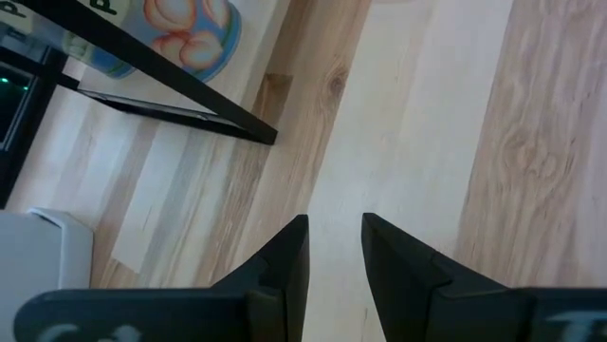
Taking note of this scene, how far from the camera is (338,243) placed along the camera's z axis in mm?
186

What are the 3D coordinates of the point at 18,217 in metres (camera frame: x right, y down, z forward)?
(-0.261, 0.039, 0.276)

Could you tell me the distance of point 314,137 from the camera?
8.30 inches

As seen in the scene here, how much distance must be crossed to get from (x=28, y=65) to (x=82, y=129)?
0.345ft

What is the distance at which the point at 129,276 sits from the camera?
0.26 m

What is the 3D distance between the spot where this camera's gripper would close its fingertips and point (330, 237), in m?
0.08

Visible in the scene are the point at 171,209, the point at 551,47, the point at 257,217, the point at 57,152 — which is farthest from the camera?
the point at 57,152

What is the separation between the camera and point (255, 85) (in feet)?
0.64

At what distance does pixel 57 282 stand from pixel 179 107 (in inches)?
7.51

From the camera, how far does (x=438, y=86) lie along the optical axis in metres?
0.18

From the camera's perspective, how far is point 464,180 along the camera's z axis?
0.16 m

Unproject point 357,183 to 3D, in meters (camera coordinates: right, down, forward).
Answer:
(0.031, 0.006, 0.190)

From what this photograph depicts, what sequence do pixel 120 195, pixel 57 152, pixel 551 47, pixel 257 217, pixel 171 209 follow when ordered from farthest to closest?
pixel 57 152 > pixel 120 195 > pixel 171 209 > pixel 257 217 > pixel 551 47

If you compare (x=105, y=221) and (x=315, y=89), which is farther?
(x=105, y=221)

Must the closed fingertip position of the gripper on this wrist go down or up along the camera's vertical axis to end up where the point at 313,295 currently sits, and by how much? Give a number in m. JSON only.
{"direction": "down", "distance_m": 0.054}

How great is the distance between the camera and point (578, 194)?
142 mm

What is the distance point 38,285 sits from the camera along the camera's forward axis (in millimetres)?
246

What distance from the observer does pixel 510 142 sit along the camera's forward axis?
159 mm

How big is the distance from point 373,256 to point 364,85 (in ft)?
0.47

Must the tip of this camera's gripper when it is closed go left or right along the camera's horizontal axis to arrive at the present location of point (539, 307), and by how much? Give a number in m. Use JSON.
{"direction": "right", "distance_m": 0.017}

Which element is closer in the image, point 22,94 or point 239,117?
point 239,117

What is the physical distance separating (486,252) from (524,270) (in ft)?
0.06

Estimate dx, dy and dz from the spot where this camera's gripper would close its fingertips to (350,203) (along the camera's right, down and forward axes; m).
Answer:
(0.017, -0.001, 0.079)

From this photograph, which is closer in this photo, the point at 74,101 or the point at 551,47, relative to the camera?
the point at 551,47

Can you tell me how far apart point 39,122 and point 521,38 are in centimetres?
51.3

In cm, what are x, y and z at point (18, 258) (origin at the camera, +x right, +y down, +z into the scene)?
(-23.0, 6.7, 24.3)

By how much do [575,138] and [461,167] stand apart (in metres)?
0.05
